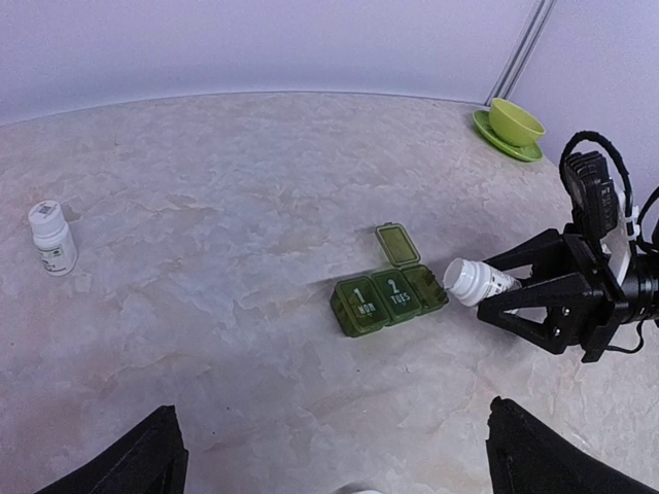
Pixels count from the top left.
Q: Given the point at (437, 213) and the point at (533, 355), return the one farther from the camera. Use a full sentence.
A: In this photo, of the point at (437, 213) and the point at (533, 355), the more distant one is the point at (437, 213).
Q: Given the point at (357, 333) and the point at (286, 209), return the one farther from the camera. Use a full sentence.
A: In this photo, of the point at (357, 333) and the point at (286, 209), the more distant one is the point at (286, 209).
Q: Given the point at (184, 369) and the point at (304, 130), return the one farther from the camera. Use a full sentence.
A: In this photo, of the point at (184, 369) and the point at (304, 130), the more distant one is the point at (304, 130).
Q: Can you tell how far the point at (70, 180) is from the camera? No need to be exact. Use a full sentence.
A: In this image, the depth of the point at (70, 180) is roughly 11 inches.
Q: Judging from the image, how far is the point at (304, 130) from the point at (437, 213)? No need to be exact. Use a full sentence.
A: The point at (304, 130) and the point at (437, 213) are 7 inches apart.
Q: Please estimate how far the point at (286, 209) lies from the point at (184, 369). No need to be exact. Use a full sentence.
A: The real-world distance between the point at (286, 209) and the point at (184, 369) is approximately 7 inches.
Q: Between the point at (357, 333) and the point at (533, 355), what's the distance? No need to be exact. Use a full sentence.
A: The vector from the point at (357, 333) to the point at (533, 355) has a length of 7 inches.
